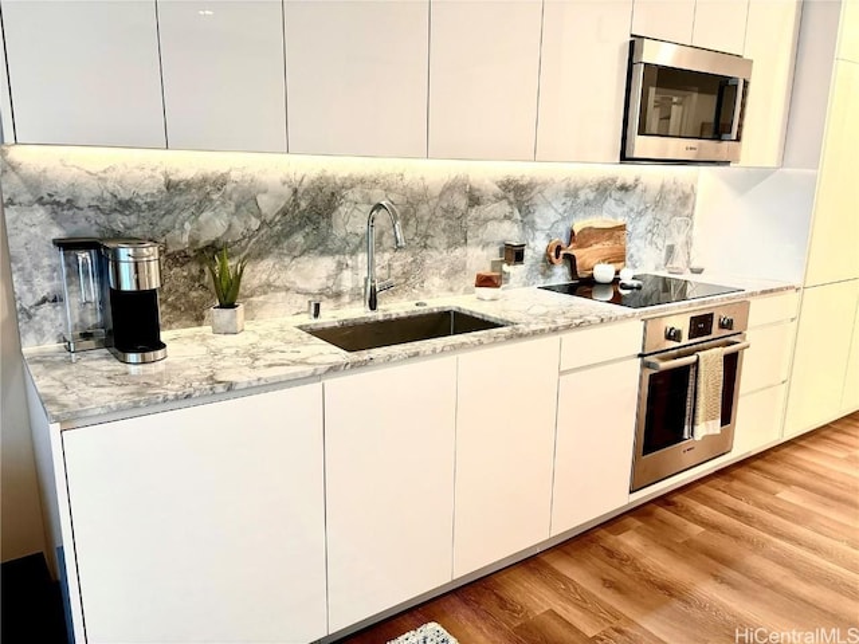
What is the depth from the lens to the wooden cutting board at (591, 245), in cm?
317.0
